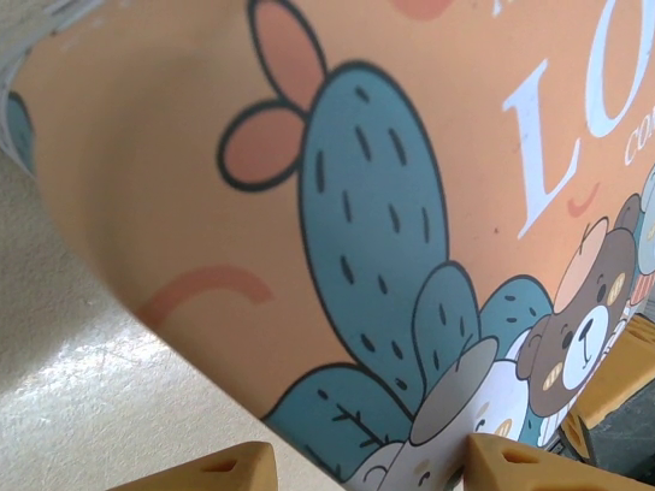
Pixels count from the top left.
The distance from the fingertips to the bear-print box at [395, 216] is 59 mm.
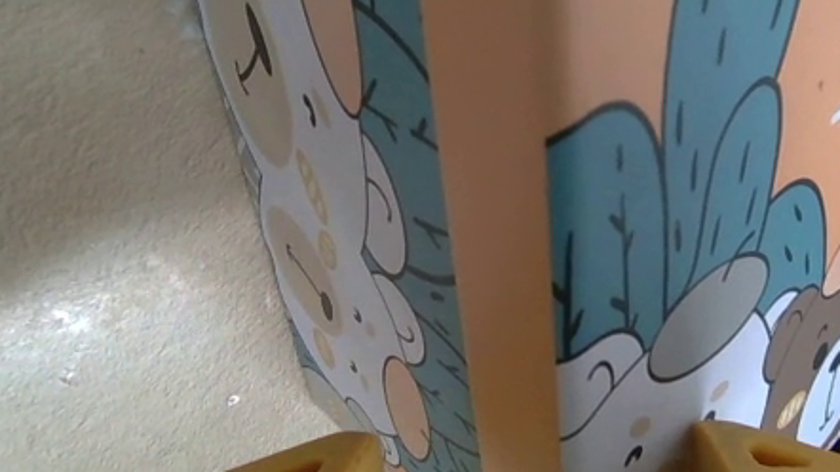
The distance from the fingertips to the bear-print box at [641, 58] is 58 mm.
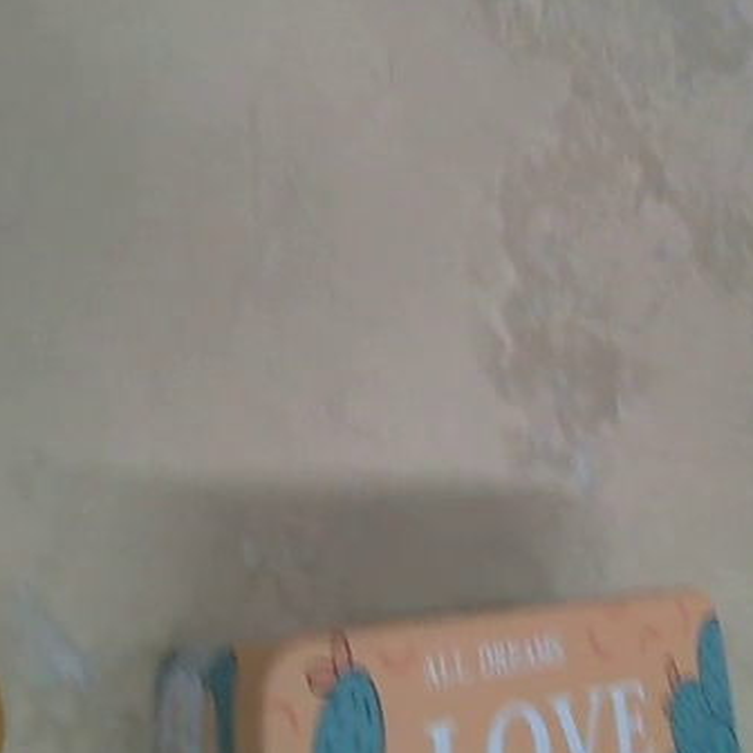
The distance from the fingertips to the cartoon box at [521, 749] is 164 mm.
